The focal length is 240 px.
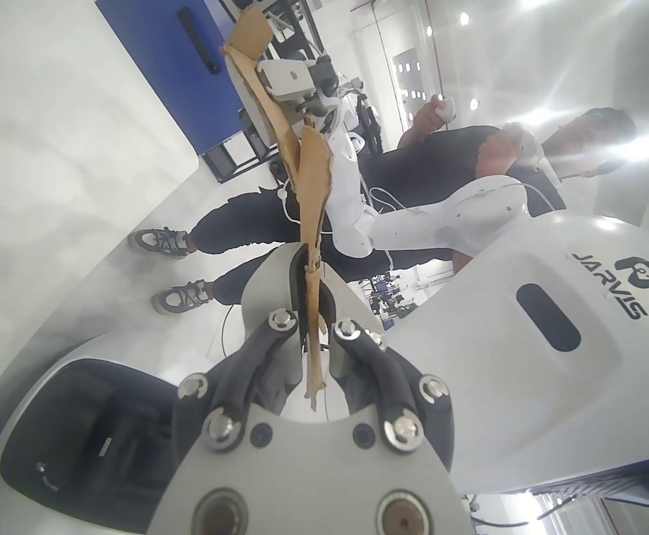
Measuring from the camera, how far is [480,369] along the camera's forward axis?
0.239m

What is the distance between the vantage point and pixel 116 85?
38.2cm

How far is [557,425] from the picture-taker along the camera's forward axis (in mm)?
185

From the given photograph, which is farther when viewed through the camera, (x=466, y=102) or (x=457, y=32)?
(x=466, y=102)

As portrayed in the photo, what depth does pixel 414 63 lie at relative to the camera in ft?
19.023

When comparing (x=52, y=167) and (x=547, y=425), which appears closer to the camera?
(x=547, y=425)

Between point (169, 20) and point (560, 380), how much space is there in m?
0.889

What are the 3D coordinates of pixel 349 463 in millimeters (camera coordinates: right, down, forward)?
(8, 44, 53)

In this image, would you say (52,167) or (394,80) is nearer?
(52,167)

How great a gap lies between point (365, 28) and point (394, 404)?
779.7 cm

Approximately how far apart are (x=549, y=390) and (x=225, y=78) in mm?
796

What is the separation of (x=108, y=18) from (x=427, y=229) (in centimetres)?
84.6

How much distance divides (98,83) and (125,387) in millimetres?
659

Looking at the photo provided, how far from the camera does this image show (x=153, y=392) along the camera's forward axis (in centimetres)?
62.1

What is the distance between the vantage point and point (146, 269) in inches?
42.39

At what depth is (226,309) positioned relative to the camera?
4.978 ft

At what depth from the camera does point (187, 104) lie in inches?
23.10

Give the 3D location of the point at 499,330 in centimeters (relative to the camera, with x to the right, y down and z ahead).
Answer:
(18.7, 6.4, 23.8)

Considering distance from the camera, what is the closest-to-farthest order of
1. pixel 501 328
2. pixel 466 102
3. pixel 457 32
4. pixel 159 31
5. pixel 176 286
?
pixel 501 328, pixel 159 31, pixel 176 286, pixel 457 32, pixel 466 102

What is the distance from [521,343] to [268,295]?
0.248 m

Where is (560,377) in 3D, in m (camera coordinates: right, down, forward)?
(0.206, 0.093, 0.189)

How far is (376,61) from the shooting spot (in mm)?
5730

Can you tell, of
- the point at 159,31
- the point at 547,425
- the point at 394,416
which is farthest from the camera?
the point at 159,31
